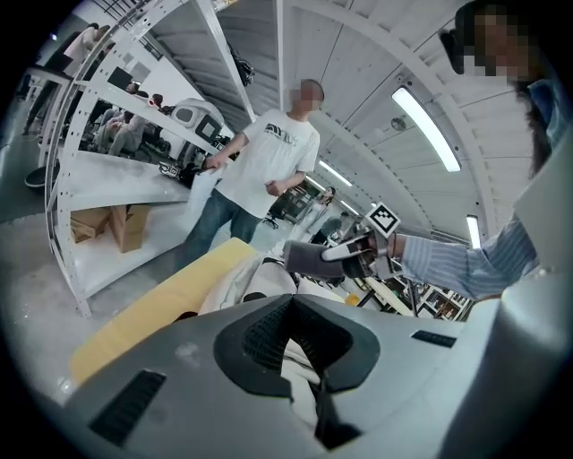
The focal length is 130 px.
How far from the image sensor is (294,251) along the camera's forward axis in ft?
0.945

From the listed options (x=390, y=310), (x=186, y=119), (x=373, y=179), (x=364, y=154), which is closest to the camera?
(x=186, y=119)

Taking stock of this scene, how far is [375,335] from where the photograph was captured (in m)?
0.044

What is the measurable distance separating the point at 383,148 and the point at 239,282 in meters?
3.154

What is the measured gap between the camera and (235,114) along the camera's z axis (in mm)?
1003

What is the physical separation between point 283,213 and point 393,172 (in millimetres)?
3425

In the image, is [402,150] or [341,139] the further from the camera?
[341,139]

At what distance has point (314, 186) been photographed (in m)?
4.938

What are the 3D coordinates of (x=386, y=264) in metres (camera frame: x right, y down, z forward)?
(0.201, 0.074, 0.244)

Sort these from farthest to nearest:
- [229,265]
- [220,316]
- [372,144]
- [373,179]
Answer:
1. [373,179]
2. [372,144]
3. [229,265]
4. [220,316]

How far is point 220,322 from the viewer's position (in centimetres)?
5.7

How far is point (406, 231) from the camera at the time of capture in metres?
3.992

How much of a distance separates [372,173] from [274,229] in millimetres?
3316

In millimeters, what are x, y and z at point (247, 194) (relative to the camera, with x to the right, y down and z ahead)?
(-264, -216, 808)

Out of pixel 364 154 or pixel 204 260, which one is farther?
pixel 364 154

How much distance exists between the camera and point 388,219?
25.6cm

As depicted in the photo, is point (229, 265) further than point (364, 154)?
No

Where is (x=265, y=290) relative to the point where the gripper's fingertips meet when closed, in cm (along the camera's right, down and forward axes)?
(-4.9, 5.0, 10.3)

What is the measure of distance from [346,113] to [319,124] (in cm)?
91.7

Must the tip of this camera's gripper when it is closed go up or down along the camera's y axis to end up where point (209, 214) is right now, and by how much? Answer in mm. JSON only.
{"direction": "up", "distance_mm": 143}

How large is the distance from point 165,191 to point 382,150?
10.857 ft

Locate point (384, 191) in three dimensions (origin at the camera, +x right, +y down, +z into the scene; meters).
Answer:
(2.826, -1.119, 3.505)

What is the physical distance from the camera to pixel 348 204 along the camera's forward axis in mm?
5078

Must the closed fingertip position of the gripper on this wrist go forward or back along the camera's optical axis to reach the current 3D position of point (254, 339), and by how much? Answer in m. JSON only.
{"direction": "back", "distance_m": 0.053}

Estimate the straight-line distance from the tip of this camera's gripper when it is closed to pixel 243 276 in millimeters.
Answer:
159

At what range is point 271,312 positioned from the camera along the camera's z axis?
77mm

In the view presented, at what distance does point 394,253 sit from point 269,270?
27.8 cm
